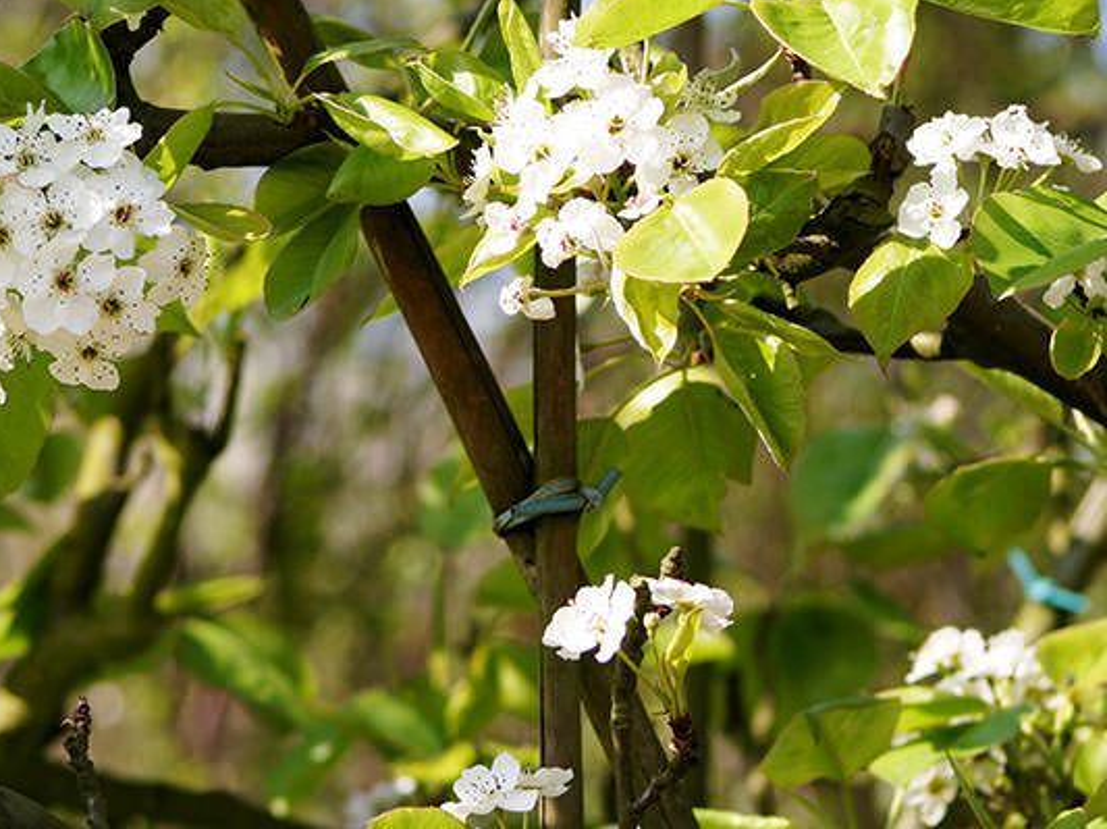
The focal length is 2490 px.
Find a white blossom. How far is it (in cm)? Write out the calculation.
Position in the image: (491, 790)
Edge pixels: (441, 805), (534, 788)
Apparent size = sqrt((534 - 441)^2 + (805 - 788)^2) = 95 px
Real size ≈ 2.4 cm
Depth = focal length * real size / apparent size = 2490 * 2.4 / 95 = 62.9 cm
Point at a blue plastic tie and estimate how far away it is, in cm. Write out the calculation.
Position in the image: (555, 501)
Edge pixels: (493, 524), (622, 474)
Apparent size = sqrt((622 - 493)^2 + (524 - 474)^2) = 138 px
Real size ≈ 3.7 cm
Depth = focal length * real size / apparent size = 2490 * 3.7 / 138 = 66.8 cm
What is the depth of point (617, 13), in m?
0.608
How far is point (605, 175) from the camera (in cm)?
62.4
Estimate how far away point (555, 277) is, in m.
0.657
